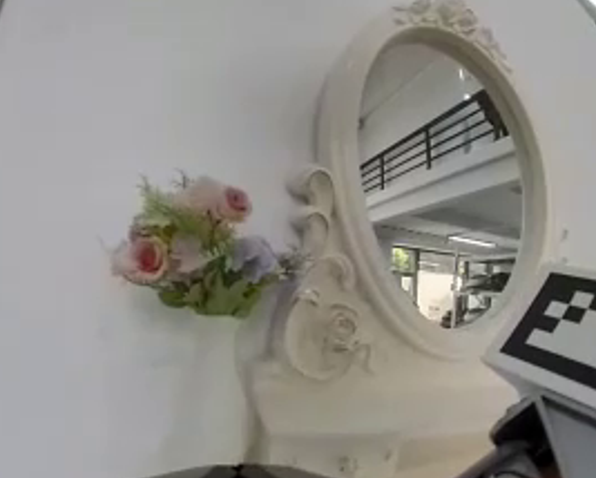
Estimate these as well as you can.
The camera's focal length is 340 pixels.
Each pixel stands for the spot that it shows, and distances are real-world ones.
What is the distance between pixel [103, 237] and pixel [92, 347], measured point to point?
6.4 inches
how far is it pixel [400, 242] to pixel [438, 307]
5.5 inches
Could you estimate how far pixel [438, 307] is from the camera?
23.5 inches
dist pixel [443, 7] to pixel [505, 340]?
29.3 inches
Which would the camera see as farther away: pixel [92, 347] or pixel [400, 242]?
pixel [400, 242]
